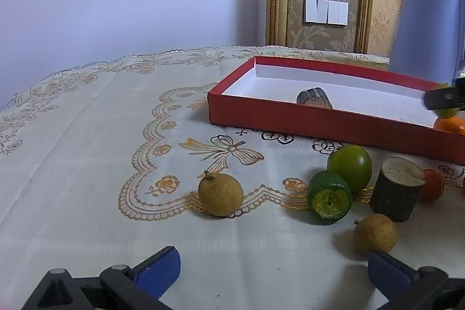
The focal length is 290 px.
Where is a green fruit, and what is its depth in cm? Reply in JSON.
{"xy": [351, 162], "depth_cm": 19.7}
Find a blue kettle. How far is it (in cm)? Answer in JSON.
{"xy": [428, 49], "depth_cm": 42.4}
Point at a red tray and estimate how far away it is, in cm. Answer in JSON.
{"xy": [249, 103], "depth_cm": 26.4}
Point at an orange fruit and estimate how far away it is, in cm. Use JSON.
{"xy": [432, 191], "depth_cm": 19.5}
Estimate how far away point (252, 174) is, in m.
0.221
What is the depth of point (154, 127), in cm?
28.1
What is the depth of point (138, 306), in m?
0.070
